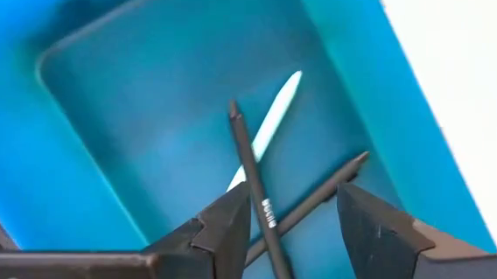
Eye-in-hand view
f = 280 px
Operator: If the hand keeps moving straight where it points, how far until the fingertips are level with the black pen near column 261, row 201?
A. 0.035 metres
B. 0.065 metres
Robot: B
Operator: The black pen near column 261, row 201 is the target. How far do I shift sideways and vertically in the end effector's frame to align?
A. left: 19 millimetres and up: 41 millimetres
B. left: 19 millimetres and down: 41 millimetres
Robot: B
